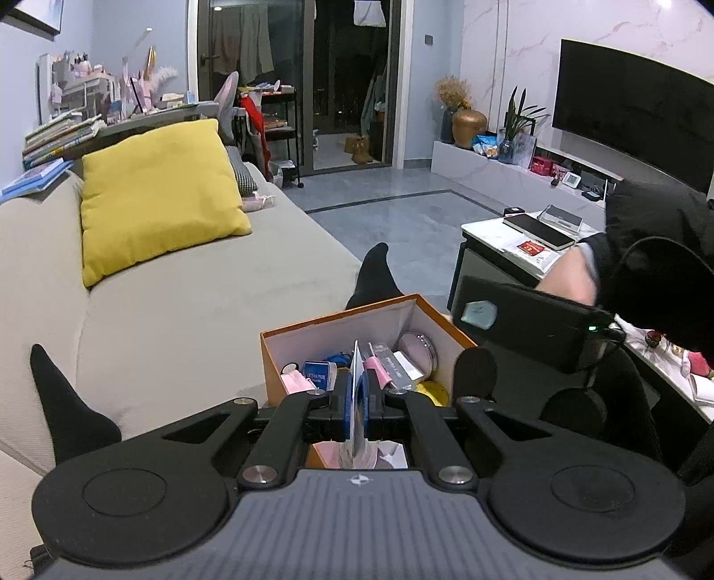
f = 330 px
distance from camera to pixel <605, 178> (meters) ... 1.65
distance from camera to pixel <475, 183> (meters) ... 2.36
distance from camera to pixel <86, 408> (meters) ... 0.33
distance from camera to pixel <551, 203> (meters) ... 1.87
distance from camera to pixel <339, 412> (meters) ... 0.10
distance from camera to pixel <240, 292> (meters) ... 0.58
